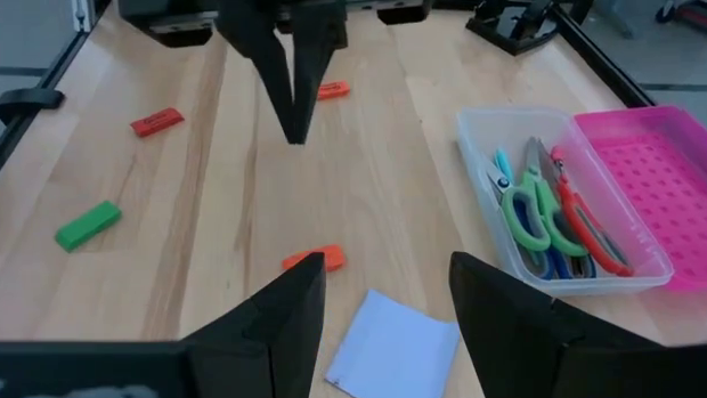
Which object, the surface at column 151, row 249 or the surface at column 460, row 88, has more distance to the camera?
surface at column 460, row 88
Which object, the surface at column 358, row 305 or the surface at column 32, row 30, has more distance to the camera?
surface at column 32, row 30
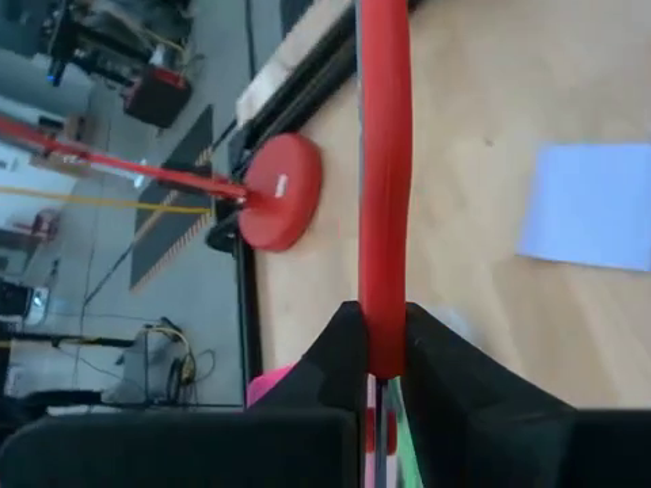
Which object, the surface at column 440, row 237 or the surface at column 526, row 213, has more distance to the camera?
surface at column 440, row 237
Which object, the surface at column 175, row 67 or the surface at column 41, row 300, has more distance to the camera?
surface at column 41, row 300
